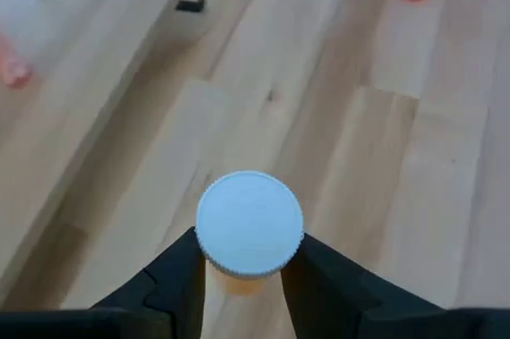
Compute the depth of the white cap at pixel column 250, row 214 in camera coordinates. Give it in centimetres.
8.3
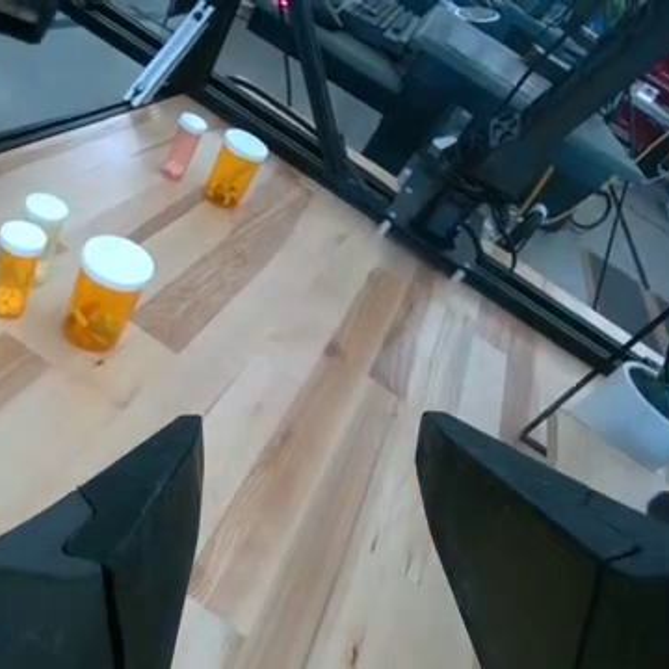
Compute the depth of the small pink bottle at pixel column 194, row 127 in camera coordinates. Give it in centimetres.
58.2
